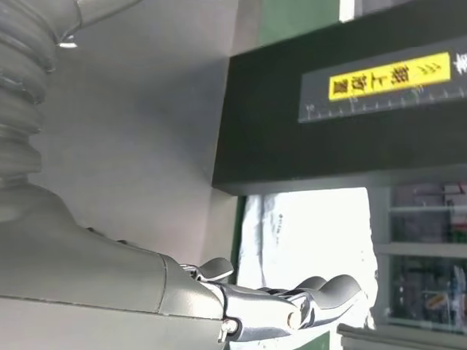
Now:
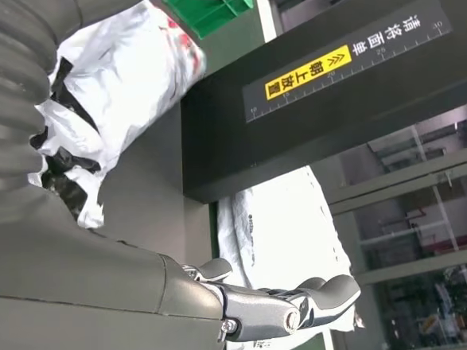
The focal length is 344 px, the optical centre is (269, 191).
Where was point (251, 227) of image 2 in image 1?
[279, 226]
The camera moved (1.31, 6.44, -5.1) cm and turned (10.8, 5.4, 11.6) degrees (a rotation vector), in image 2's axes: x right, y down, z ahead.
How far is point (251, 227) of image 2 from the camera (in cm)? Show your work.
In image 1: (279, 226)
Lens distortion: small
Without the rotation = (279, 226) rotated by (-10.8, -5.4, -11.6) degrees = (260, 294)
Disparity in y = 294 - 227 = 67 px
Pixels from centre = 294 - 191 = 103 px
Depth = (focal length · move down - pixels from centre · move ahead) / disparity = (344 · 6.44 - 103 · (-5.1)) / 67 = (2215.36 - (-525.3)) / 67 = 2740.66 / 67 = 40.9 cm
